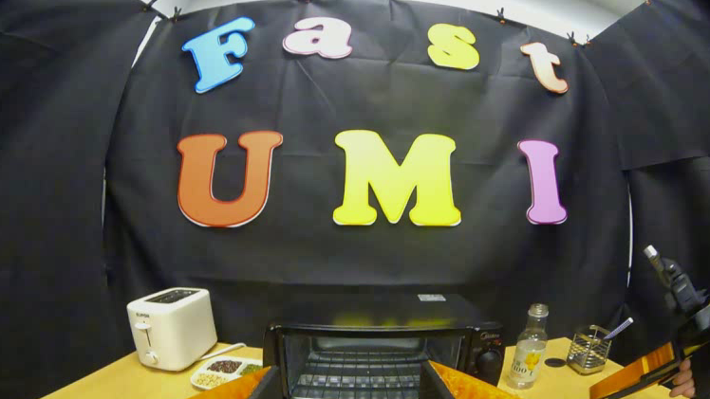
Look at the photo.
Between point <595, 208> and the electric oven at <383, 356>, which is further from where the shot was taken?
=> Point <595, 208>.
